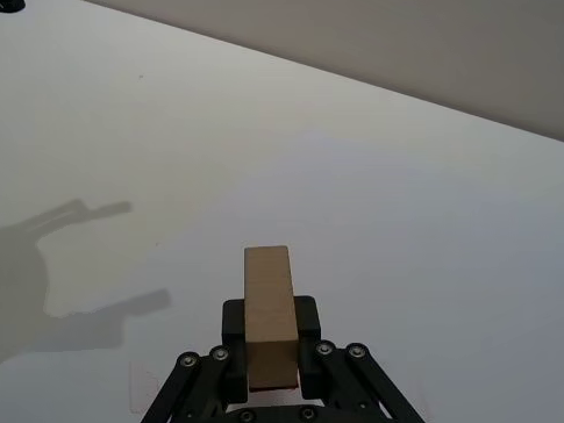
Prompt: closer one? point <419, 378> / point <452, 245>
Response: It looks like point <419, 378> is nearer.

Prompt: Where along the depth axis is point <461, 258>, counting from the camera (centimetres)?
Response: Close to 28.9 centimetres.

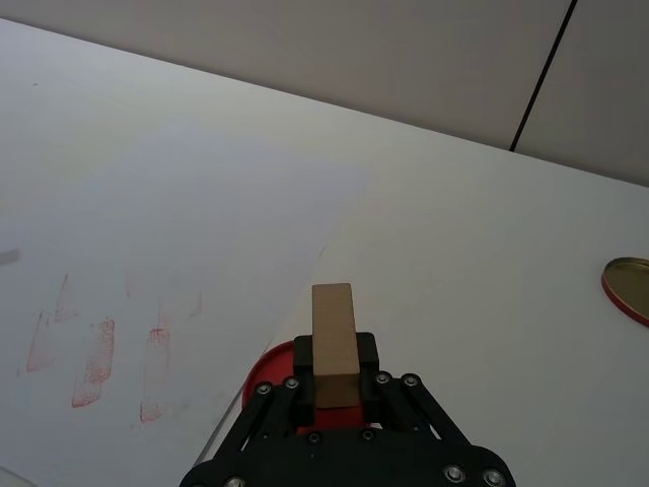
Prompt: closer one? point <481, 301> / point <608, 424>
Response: It looks like point <608, 424> is nearer.

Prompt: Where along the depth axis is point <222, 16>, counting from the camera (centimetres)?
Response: Close to 48.9 centimetres.

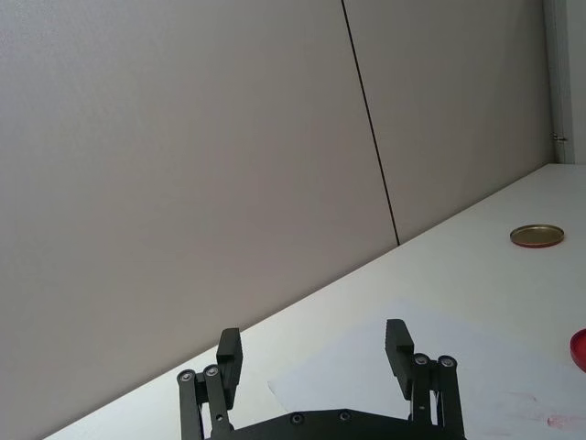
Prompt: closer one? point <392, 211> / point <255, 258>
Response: It looks like point <255, 258> is nearer.

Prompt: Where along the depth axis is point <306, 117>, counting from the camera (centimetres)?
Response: Close to 53.0 centimetres.

